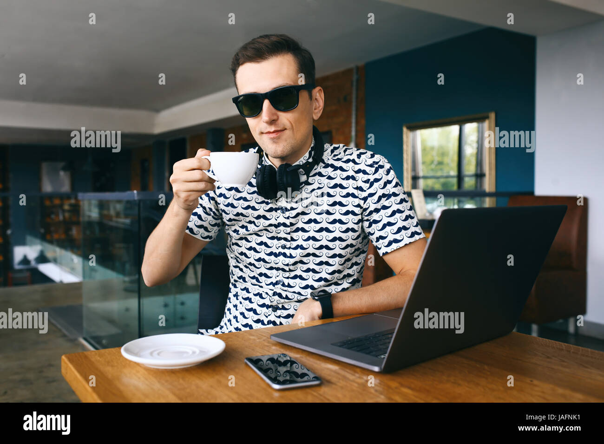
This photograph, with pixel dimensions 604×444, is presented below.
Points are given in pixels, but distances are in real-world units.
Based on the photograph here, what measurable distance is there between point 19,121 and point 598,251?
31.2 feet

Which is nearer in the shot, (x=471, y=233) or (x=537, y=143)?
(x=471, y=233)

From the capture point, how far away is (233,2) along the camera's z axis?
4262 millimetres

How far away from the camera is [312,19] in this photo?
470 cm

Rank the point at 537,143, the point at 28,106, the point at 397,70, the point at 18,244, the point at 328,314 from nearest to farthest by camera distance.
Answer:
1. the point at 328,314
2. the point at 537,143
3. the point at 397,70
4. the point at 18,244
5. the point at 28,106

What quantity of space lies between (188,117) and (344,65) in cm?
391

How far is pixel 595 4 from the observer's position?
344 cm

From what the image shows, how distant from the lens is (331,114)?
686 centimetres

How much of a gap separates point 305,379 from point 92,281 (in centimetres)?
346

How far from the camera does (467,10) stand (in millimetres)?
3400

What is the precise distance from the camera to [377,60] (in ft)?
20.4

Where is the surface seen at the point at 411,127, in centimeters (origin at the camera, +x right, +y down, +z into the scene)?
(130, -111, 585)

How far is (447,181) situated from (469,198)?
1107mm

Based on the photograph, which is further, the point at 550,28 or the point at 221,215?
the point at 550,28

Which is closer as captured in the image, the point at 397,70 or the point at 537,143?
the point at 537,143

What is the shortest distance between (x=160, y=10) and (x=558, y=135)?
3.61m

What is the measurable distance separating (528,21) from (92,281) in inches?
150

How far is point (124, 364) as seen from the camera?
29.3 inches

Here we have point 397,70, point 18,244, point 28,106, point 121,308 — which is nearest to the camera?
point 121,308

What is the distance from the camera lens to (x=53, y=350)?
378 cm

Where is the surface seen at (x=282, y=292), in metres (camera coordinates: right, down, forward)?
(-0.05, 0.19, 1.31)

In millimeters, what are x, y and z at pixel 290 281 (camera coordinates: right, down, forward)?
(-32, 159, 1313)

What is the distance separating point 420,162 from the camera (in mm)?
5840
